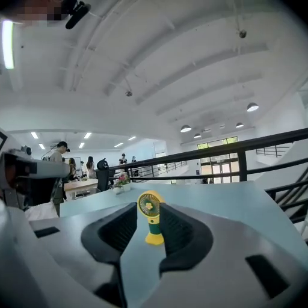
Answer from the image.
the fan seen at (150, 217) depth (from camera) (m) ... 0.22
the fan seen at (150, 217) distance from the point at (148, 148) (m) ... 4.88
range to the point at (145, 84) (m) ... 2.59
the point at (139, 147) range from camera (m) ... 5.09
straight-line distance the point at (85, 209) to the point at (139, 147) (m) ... 4.74
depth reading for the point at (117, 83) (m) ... 2.14
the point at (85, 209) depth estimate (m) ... 0.42
